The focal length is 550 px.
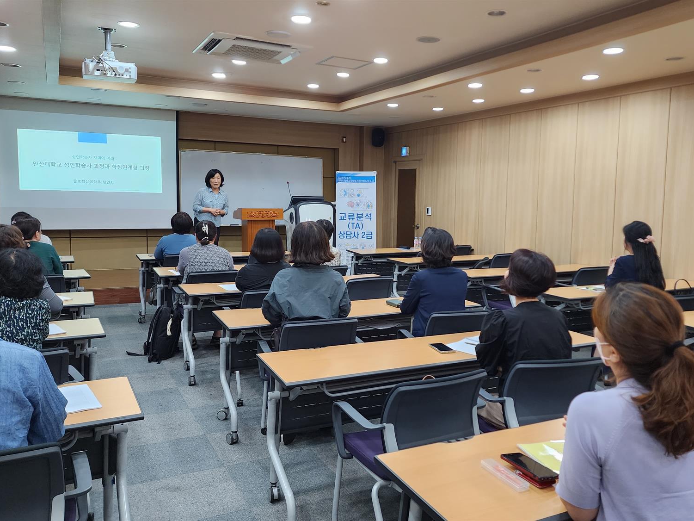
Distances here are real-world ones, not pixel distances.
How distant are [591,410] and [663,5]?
417 centimetres

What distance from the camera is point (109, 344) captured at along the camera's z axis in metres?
6.11

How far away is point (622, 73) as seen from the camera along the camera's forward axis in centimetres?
607

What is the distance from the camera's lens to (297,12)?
5.02 meters

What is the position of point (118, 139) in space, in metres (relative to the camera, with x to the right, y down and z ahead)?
(-3.73, -2.00, 9.37)

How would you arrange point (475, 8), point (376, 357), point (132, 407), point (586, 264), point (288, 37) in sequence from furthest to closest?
point (586, 264), point (288, 37), point (475, 8), point (376, 357), point (132, 407)

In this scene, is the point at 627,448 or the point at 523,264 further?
the point at 523,264

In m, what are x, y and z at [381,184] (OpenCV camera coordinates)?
(0.75, -1.62, 11.71)

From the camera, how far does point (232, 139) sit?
1049cm

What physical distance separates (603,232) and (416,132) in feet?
15.6

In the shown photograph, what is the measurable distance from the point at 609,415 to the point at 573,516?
0.30 metres

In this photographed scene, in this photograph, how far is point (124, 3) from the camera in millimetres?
4921

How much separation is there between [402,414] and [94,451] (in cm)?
133

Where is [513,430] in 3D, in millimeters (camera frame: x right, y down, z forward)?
(611, 620, 1977)

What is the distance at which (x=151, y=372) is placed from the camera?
16.9ft

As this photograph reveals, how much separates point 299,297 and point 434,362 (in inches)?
40.8

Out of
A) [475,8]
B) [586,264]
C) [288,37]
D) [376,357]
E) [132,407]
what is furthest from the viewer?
[586,264]

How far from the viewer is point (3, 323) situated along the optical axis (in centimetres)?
253

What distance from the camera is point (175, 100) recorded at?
8.74 meters

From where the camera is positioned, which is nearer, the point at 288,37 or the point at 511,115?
the point at 288,37

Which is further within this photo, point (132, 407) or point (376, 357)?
point (376, 357)

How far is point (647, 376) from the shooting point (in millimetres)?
1243

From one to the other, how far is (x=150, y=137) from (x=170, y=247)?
394 cm
